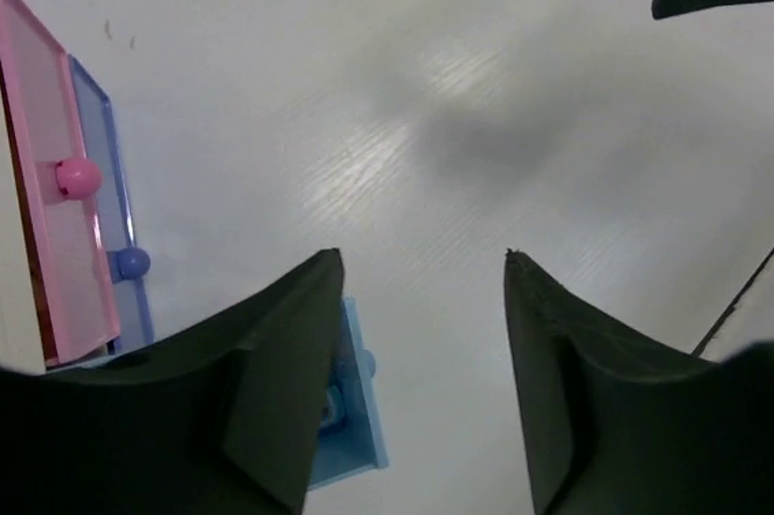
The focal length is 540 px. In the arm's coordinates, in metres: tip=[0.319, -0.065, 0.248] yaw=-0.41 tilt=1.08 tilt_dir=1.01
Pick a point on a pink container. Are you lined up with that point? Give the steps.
Pink container: pixel (55, 183)
Spot straight below the gripper: (343, 284)
Gap right in the image ≈ -0.132 m
Gap up in the image ≈ 0.038 m
Image right, in the arm's axes = (cos(yaw), sin(yaw)) = (cos(-0.41), sin(-0.41)) = (0.917, -0.399)
Image up, in the arm's axes = (-sin(yaw), cos(yaw)) = (0.399, 0.917)
Move = gap right × image right + gap up × image up = -0.132 × (0.917, -0.399) + 0.038 × (0.399, 0.917) = (-0.106, 0.088) m
Goal = tip + move = (0.319, -0.065) + (-0.106, 0.088) = (0.213, 0.023) m
Distance to move = √((-0.106)² + 0.088²) = 0.138 m
Lined up (within 0.02 m)? 0.138 ≥ 0.02, so no
